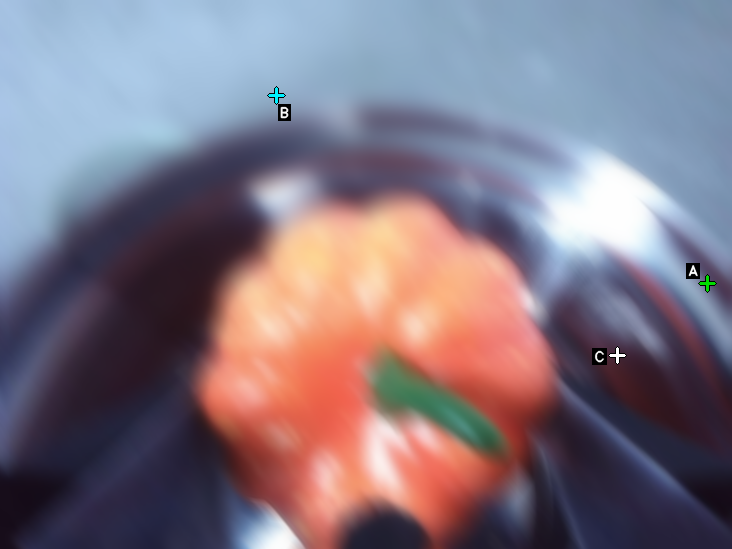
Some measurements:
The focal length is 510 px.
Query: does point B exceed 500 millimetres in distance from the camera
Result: nope
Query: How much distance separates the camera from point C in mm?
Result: 178 millimetres
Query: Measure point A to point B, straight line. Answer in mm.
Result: 313 millimetres
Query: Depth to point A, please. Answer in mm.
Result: 152 millimetres
